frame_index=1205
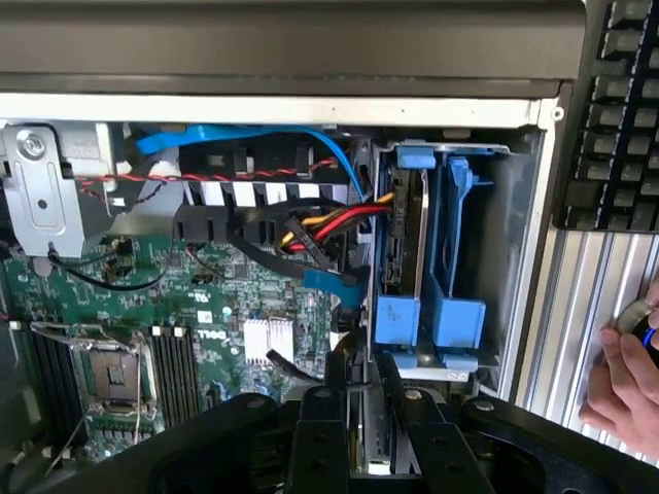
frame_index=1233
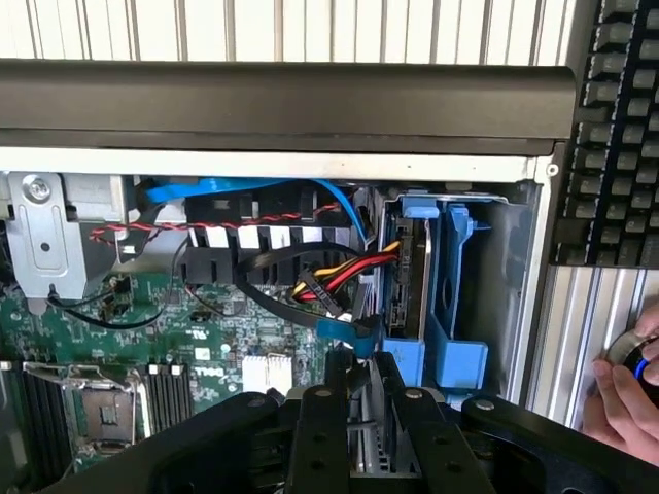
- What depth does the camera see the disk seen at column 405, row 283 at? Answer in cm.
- 20.5 cm
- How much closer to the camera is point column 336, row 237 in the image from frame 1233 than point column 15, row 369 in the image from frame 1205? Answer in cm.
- 13.7 cm
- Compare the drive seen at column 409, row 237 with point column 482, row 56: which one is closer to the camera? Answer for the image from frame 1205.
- point column 482, row 56
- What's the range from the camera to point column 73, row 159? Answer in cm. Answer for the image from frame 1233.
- 18.1 cm
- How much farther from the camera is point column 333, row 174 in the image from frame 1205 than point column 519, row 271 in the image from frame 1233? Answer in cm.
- 3.9 cm
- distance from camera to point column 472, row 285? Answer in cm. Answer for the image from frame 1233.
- 26.3 cm
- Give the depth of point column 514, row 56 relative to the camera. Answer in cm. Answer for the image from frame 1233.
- 32.3 cm
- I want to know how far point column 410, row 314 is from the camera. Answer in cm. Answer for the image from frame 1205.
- 20.8 cm
